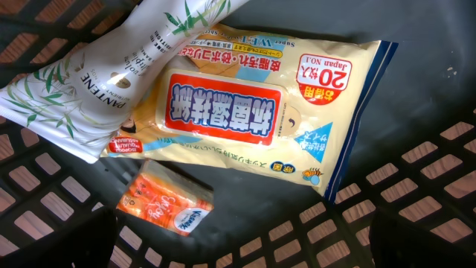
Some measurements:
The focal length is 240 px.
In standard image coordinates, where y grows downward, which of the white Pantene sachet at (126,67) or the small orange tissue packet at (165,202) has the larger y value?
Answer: the small orange tissue packet
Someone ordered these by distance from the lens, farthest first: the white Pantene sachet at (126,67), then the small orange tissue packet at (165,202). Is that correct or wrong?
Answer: wrong
